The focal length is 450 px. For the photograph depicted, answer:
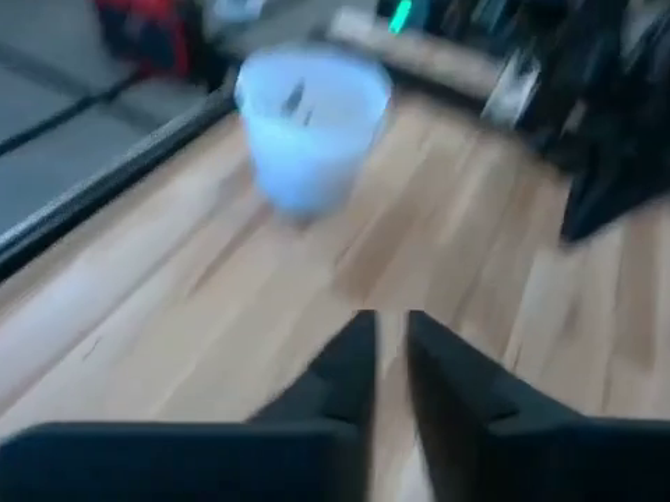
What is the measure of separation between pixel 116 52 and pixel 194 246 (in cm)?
213.9

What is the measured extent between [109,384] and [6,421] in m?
0.067

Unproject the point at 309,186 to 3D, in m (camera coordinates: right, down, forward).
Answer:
(-0.025, -0.064, 0.449)

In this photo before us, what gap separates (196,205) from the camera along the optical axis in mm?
476

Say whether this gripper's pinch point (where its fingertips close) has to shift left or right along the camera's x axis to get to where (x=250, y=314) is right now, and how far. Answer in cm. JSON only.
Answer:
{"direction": "left", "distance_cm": 8.8}

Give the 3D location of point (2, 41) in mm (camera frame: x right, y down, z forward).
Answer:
(-1616, -1021, 2261)

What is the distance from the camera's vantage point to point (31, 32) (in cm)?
233.6

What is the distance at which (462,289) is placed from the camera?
439mm

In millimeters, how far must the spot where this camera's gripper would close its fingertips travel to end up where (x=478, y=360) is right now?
35

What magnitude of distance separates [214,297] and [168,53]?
6.374 ft

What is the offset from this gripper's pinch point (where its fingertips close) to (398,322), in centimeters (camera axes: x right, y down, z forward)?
(4.3, 4.5, 29.8)

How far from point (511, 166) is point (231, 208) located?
360mm

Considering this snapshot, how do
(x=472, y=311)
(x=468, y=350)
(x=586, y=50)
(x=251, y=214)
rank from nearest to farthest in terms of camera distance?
(x=468, y=350)
(x=586, y=50)
(x=472, y=311)
(x=251, y=214)

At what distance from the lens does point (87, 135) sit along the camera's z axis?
1.857 metres

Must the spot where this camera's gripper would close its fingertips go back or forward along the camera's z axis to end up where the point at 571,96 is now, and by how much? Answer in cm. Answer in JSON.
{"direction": "forward", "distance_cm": 21.2}

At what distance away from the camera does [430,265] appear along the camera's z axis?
45.6 cm

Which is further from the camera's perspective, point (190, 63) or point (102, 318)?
point (190, 63)

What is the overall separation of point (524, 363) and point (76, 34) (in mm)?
2760

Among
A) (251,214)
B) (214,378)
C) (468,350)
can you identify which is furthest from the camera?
(251,214)

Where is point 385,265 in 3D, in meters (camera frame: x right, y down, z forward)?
(0.051, 0.015, 0.450)

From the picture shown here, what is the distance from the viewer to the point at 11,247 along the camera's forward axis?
0.405 m

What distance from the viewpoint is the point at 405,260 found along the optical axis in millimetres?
457

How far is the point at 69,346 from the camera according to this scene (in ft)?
1.188

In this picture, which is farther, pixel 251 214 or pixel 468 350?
pixel 251 214

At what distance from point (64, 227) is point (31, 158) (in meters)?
1.622

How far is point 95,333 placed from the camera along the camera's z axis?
371mm

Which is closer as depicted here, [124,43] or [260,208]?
[260,208]
